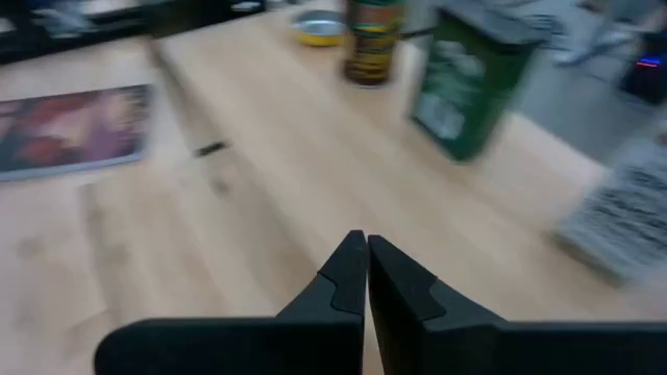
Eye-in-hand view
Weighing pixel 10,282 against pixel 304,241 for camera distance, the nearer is pixel 304,241.
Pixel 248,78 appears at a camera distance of 27 centimeters.
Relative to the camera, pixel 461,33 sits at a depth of 18 centimeters.
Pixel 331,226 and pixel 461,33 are 12 centimeters apart.
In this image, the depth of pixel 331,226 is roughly 19 centimeters.
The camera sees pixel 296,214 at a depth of 19 centimeters.
